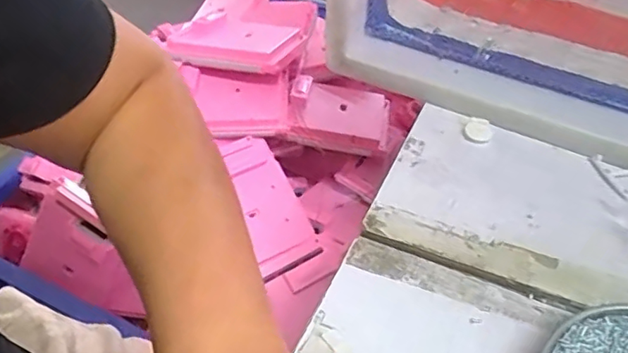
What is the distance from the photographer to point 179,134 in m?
0.319

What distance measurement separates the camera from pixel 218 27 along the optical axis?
770mm

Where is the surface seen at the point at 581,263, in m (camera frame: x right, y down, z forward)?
(0.180, 0.058, 0.370)

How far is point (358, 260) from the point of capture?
382 millimetres

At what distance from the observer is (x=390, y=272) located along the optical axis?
0.375 m

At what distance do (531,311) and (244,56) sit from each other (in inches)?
19.08

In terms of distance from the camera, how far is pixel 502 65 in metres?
0.500

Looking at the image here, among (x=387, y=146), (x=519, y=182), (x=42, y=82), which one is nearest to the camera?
(x=42, y=82)

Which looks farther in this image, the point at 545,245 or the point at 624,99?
the point at 624,99

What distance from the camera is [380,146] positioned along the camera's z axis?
0.739 m

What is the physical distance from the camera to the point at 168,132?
1.043 ft

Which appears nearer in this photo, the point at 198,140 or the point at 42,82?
the point at 42,82

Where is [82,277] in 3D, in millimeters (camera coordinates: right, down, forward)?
(-289, 127, 695)

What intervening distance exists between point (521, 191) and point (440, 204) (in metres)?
0.066

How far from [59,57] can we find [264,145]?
0.446 m

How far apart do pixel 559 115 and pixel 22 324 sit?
0.449 meters

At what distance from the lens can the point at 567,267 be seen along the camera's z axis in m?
0.365

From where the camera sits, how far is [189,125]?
32.8 centimetres

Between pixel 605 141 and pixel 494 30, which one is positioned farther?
pixel 494 30

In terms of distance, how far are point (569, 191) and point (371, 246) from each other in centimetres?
16.2

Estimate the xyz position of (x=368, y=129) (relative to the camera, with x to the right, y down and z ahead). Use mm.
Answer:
(73, -62, 740)

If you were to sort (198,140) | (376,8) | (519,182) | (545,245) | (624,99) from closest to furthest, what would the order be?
(198,140) → (545,245) → (519,182) → (624,99) → (376,8)

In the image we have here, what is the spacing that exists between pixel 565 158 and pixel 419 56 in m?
0.161
